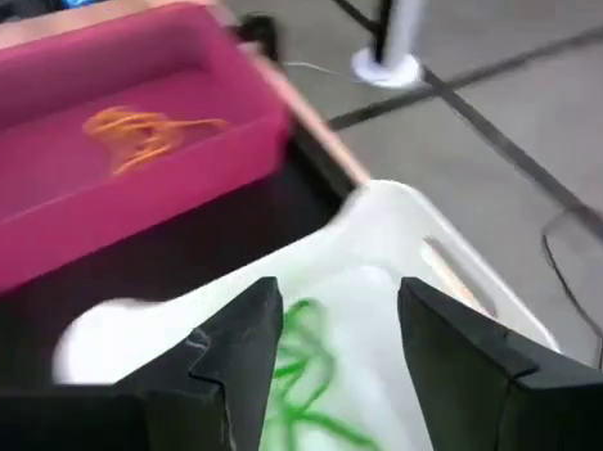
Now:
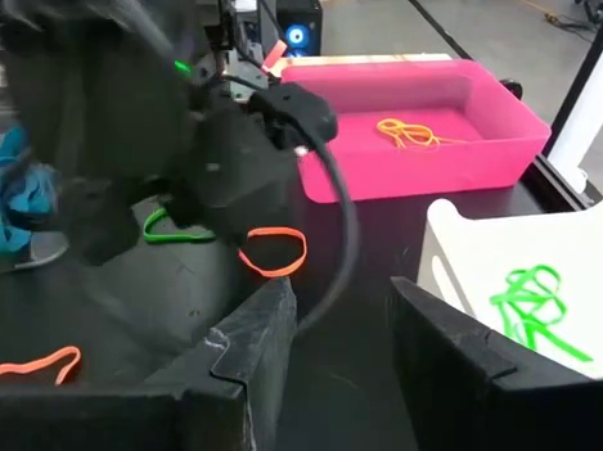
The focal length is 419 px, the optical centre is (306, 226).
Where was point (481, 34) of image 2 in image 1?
out of view
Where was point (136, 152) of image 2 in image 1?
moved
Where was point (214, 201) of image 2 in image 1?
moved
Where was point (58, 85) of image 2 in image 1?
moved
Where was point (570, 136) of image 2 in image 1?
[391, 25]
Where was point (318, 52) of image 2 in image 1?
out of view
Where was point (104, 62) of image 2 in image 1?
moved
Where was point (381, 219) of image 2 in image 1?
[94, 288]
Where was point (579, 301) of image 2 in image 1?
[349, 341]
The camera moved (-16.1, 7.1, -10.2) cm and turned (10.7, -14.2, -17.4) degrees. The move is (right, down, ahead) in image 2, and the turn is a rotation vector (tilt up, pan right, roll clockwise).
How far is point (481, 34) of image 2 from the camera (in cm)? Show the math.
Match in image 1: out of view, so can't triangulate
Depth by eye ≈ 317.9 cm
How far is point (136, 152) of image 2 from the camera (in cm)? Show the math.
Match in image 1: it moved, so can't triangulate
Depth by eye ≈ 16.0 cm
